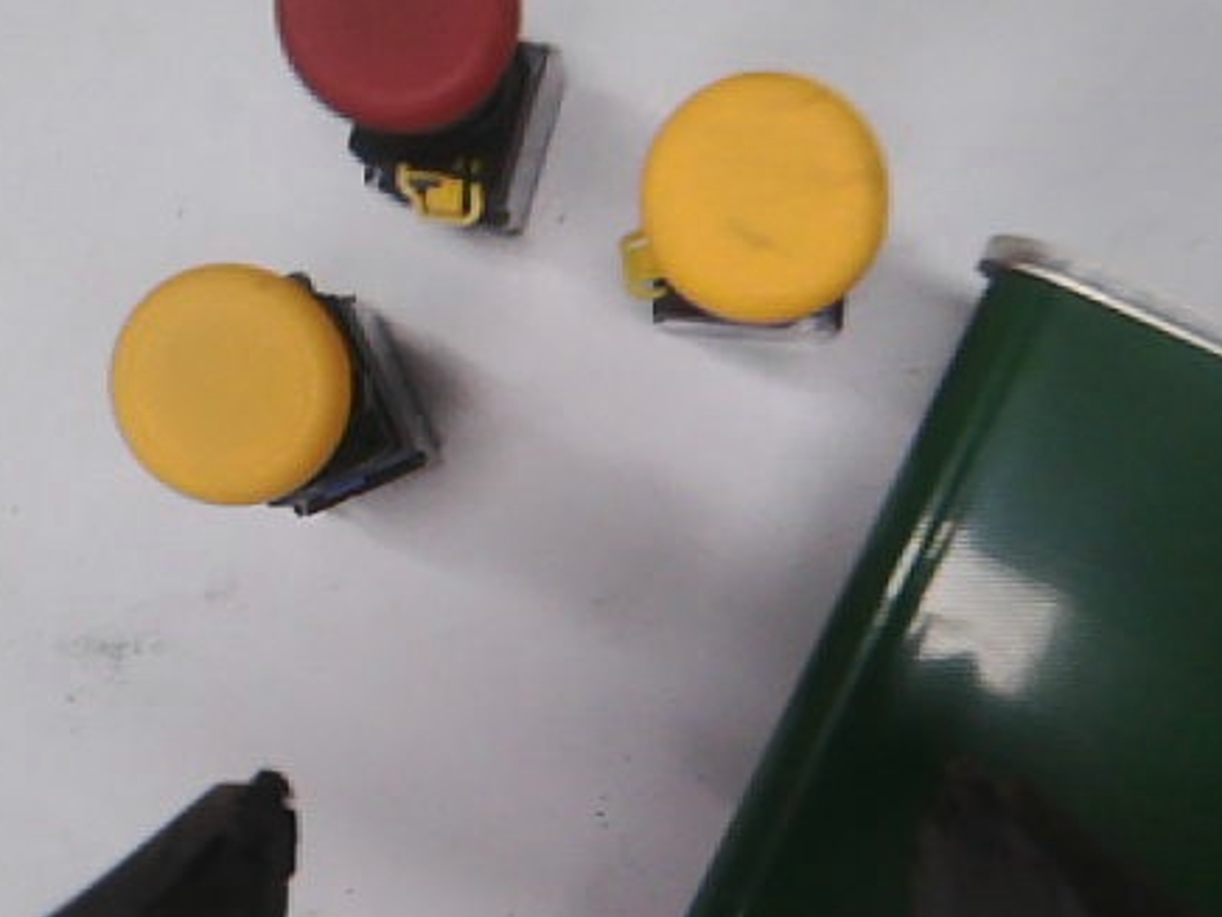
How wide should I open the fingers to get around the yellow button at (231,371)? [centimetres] 3.7 cm.
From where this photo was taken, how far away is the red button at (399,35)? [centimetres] 21.1 cm.
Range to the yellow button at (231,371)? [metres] 0.216 m.
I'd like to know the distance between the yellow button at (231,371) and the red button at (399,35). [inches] 2.3 in.
